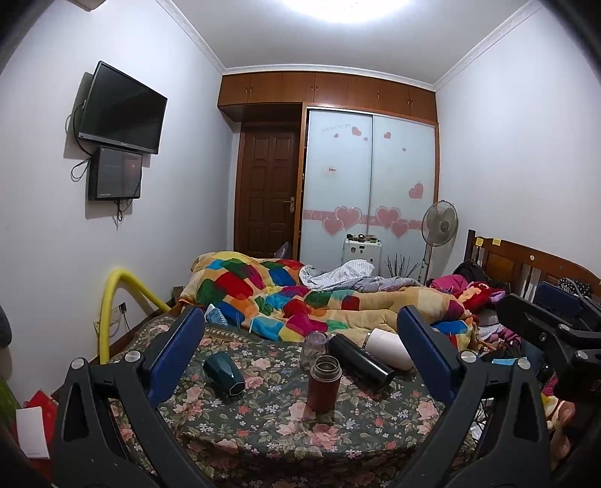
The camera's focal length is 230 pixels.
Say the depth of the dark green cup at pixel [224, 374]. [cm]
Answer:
40.5 cm
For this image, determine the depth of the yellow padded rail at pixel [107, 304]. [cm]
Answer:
94.3 cm
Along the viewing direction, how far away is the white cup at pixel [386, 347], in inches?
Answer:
19.6 in
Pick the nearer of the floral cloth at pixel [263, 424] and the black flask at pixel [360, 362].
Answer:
the floral cloth
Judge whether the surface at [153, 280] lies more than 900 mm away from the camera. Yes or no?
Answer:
yes
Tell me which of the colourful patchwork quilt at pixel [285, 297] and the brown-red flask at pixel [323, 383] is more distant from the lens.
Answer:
the colourful patchwork quilt
